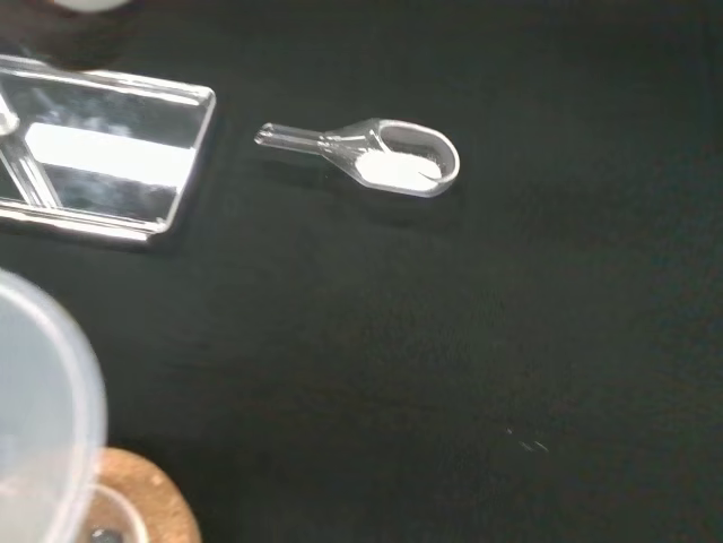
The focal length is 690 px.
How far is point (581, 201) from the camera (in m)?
0.368
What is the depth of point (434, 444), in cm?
29.6
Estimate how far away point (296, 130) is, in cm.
37.7
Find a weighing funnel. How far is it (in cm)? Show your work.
Location: (389, 158)
Edge pixels: (260, 129), (459, 169)
Span in the image = sqrt((459 - 260)^2 + (169 - 129)^2) = 203 px
True span ≈ 11.0 cm
Distance from the camera = focal length * true span / span in the image = 690 * 11.0 / 203 = 37.4 cm
